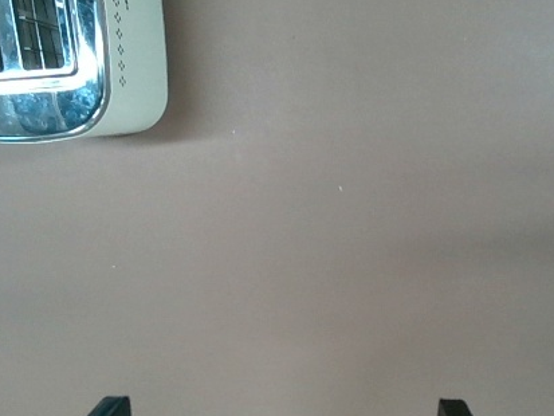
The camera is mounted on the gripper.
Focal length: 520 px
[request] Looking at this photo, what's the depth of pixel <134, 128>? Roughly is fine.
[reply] 0.56 metres
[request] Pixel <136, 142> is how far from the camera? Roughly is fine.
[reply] 0.63 metres
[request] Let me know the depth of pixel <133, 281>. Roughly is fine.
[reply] 0.66 metres
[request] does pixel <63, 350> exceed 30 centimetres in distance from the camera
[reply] yep
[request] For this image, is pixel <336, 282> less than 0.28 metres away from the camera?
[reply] nope
